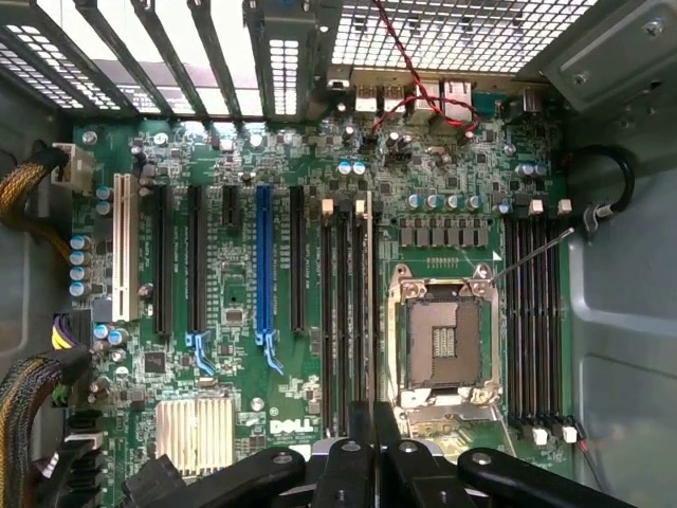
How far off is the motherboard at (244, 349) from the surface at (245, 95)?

Around 151 millimetres, point to point.

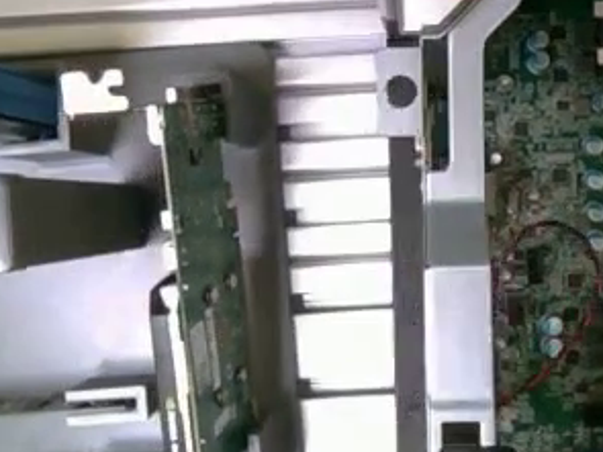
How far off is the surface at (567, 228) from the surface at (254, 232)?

Around 142 millimetres, point to point.

